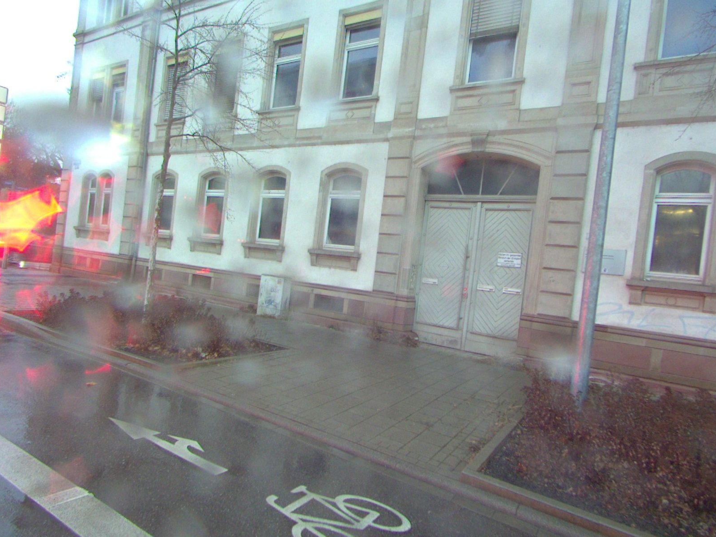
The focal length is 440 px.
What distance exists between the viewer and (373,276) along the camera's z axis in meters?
10.4

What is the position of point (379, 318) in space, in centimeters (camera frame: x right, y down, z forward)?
(48, 109, 1004)

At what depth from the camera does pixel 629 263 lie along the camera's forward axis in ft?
25.4

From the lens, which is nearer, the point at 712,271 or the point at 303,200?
the point at 712,271

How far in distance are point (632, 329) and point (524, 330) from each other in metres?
1.77

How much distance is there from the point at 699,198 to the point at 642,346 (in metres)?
2.56

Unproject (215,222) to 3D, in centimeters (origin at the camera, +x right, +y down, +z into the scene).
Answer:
(-412, -128, 1282)

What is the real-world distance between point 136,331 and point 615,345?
26.3 ft

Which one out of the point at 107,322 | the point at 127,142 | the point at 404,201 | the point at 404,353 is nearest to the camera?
the point at 107,322

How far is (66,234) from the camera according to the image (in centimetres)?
1762

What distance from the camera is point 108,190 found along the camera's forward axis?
16.6 metres

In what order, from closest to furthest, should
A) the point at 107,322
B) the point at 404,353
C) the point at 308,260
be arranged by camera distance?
1. the point at 107,322
2. the point at 404,353
3. the point at 308,260

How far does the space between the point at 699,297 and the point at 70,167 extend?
20.4 meters

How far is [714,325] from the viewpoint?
705cm

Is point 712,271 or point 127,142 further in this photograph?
point 127,142

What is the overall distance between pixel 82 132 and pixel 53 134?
2565 mm

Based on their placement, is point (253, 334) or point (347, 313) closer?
point (253, 334)

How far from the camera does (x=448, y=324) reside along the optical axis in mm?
9781

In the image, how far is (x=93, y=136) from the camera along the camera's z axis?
55.7 ft

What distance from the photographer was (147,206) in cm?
1523

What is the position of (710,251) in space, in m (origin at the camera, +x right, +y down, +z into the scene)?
(5.74, -0.26, 7.21)

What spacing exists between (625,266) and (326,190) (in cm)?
684

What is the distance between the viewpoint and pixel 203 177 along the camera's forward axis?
1380 centimetres
